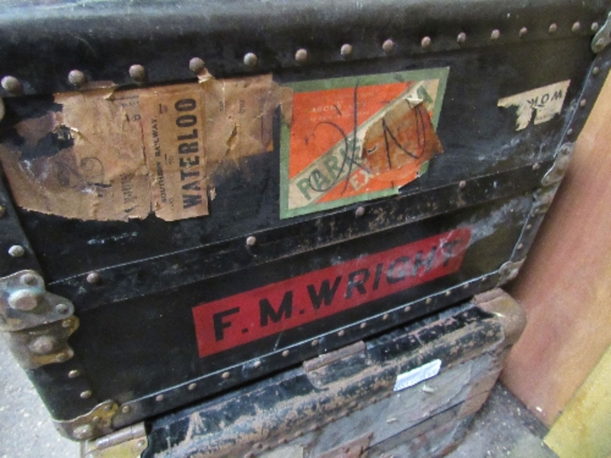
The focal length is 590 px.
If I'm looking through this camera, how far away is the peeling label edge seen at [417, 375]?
approximately 0.827 m
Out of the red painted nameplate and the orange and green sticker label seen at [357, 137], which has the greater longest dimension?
the red painted nameplate
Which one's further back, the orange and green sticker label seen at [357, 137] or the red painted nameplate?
the red painted nameplate
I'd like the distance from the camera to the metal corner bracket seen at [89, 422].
approximately 0.631 m
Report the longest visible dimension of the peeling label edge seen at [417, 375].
approximately 0.076 m
